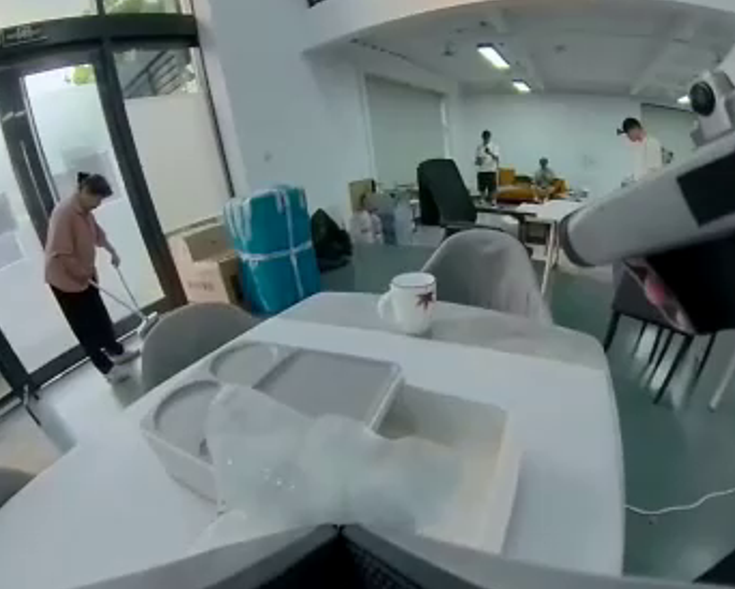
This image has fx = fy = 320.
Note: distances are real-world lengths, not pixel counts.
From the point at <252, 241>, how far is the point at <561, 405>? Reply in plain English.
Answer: Roughly 7.1 ft in a straight line.
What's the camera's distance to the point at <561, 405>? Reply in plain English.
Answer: It's roughly 1.2 ft from the lens.
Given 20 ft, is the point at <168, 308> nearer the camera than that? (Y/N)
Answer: Y.
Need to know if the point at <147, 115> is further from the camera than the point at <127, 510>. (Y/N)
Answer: Y.
